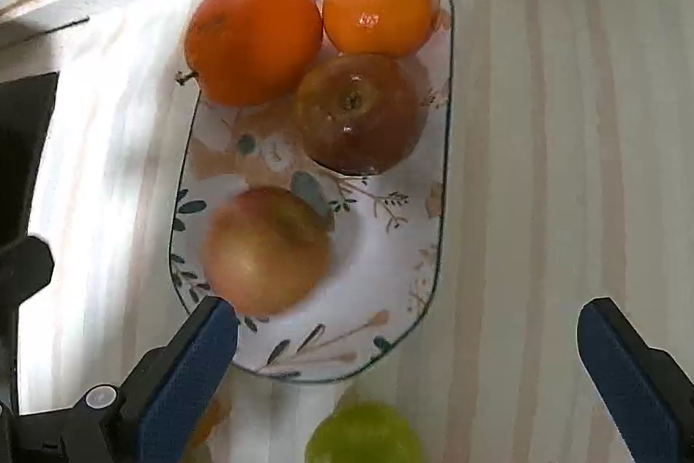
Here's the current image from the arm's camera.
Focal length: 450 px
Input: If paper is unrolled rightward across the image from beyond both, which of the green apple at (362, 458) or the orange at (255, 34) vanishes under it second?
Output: The green apple.
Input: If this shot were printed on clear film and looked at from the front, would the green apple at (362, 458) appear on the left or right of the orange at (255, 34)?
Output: Right.
